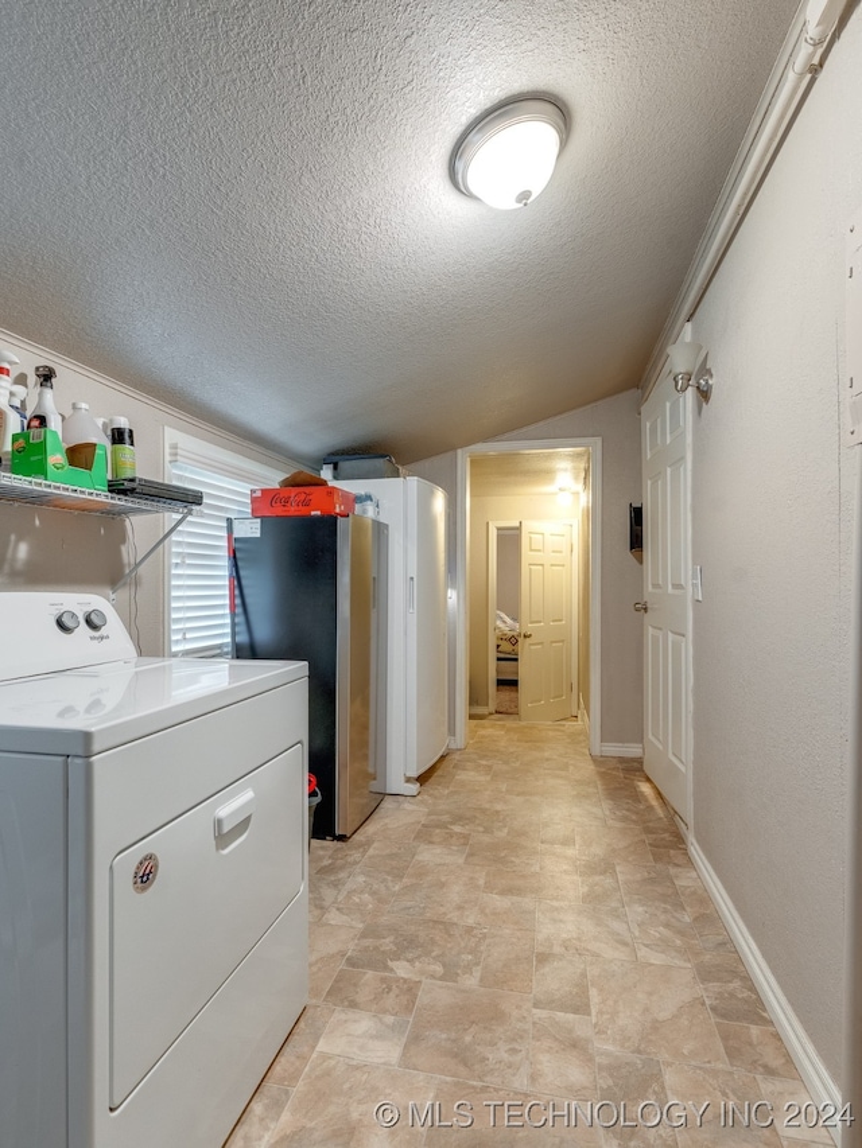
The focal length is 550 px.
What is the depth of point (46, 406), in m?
1.448
